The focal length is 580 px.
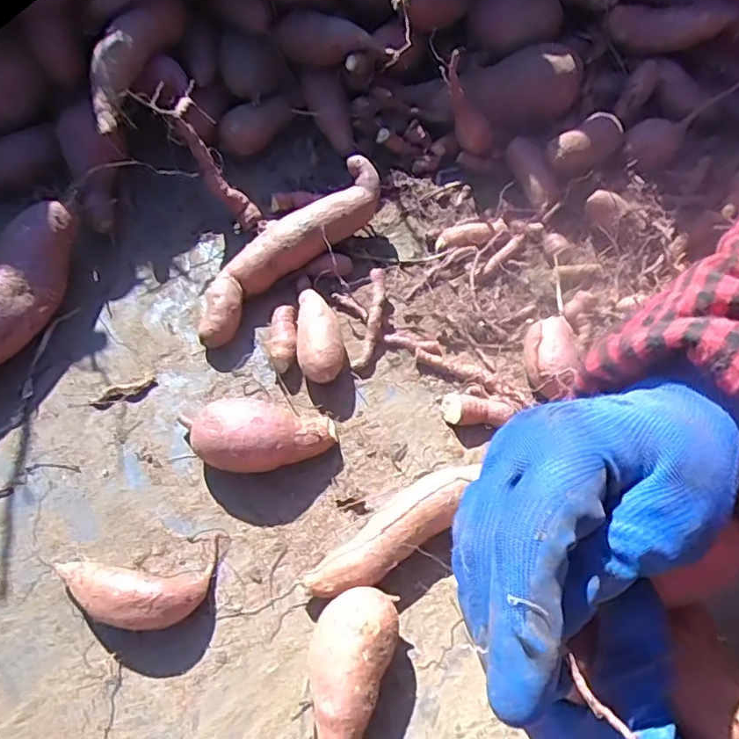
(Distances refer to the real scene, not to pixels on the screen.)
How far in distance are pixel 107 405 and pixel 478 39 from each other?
1.545ft

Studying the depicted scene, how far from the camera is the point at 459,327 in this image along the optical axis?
18.43 inches

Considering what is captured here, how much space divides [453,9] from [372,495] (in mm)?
448

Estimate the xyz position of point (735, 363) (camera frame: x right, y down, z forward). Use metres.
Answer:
(0.137, -0.002, 0.215)

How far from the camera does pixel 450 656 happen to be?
1.180ft

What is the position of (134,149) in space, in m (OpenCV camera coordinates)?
(-0.191, -0.178, 0.475)

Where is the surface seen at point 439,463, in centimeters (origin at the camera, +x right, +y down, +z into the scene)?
(5.1, 6.9, 42.3)

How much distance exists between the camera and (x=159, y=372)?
1.474 feet

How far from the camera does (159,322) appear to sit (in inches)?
18.56

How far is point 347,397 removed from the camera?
1.462 feet

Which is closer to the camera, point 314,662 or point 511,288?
point 314,662

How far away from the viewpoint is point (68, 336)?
1.517 ft

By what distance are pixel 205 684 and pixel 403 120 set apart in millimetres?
493

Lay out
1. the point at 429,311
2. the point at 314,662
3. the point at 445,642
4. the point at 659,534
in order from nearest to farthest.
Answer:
the point at 659,534, the point at 314,662, the point at 445,642, the point at 429,311

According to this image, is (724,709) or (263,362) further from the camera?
(263,362)

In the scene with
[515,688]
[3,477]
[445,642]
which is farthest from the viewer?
[3,477]

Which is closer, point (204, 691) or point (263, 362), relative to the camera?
point (204, 691)

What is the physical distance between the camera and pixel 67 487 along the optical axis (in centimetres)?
39.9

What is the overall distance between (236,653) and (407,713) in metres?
0.108

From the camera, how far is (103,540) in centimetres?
38.3

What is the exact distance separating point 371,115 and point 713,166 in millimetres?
337

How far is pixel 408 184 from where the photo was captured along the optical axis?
0.542m

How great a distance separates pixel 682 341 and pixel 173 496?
326 millimetres
